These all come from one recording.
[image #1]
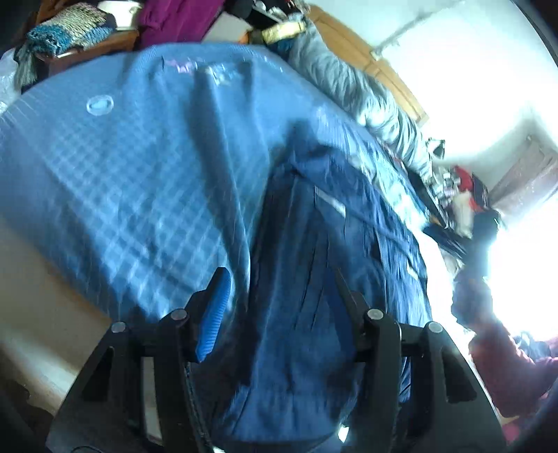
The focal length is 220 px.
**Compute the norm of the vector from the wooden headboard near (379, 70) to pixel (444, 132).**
0.87 m

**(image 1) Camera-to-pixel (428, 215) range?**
1.03 m

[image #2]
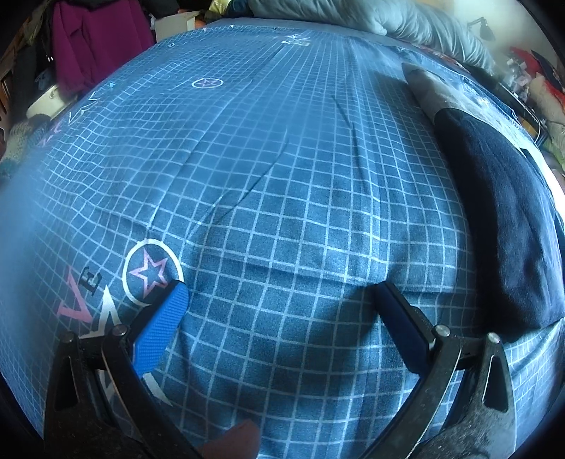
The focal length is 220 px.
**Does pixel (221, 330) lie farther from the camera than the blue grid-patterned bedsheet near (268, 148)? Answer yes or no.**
no

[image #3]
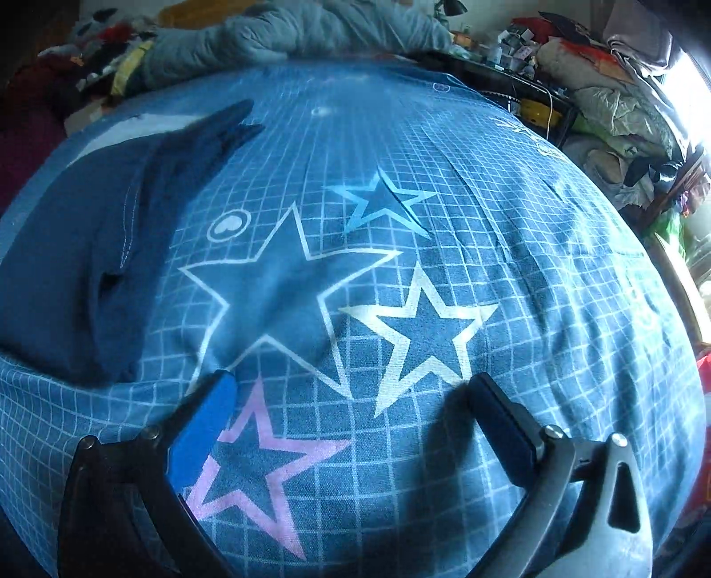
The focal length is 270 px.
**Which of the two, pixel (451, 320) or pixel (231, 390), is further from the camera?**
pixel (451, 320)

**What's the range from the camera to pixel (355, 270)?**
0.15 m

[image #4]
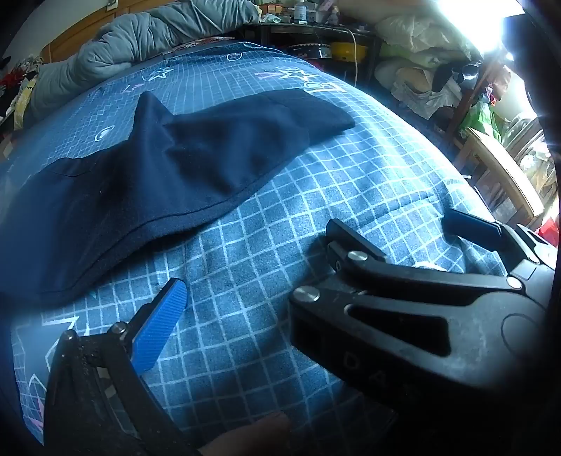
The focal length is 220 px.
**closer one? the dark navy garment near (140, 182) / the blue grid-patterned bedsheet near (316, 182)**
the dark navy garment

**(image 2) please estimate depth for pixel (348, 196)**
0.13 m

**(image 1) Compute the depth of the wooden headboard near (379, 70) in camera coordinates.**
1.20 m

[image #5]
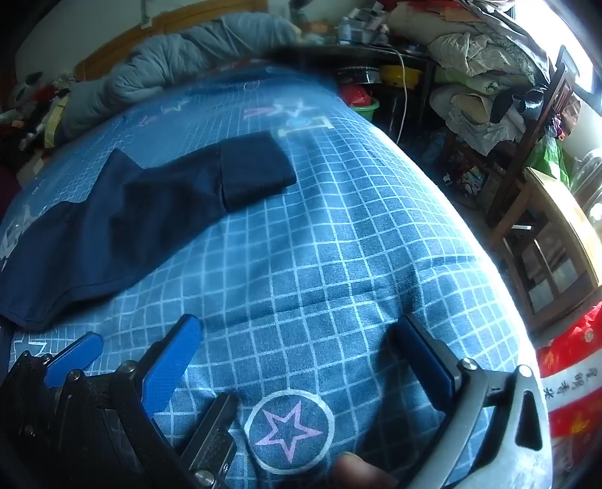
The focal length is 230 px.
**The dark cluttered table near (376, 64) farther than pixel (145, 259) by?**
0.72 m

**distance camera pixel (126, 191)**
0.16 m

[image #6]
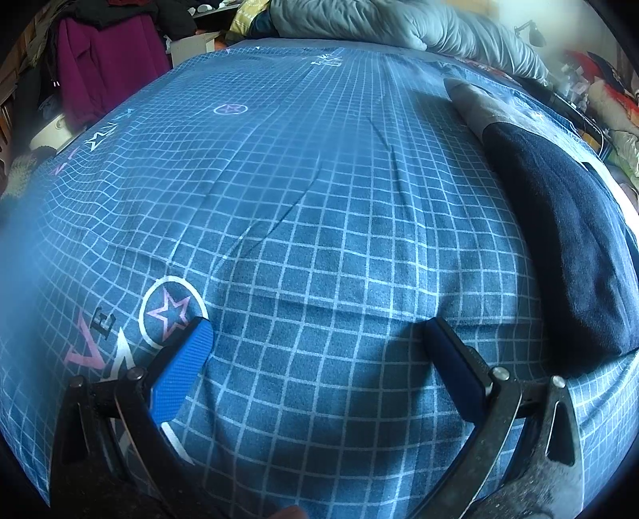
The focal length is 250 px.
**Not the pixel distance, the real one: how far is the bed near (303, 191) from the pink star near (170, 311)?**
0.10 m

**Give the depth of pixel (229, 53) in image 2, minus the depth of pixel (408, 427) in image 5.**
0.20 m

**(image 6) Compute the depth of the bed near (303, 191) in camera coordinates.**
0.15 m

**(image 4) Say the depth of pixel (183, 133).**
0.14 m

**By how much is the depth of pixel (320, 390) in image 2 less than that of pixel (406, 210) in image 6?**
0.05 m

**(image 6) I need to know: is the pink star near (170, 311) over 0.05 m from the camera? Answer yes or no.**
yes

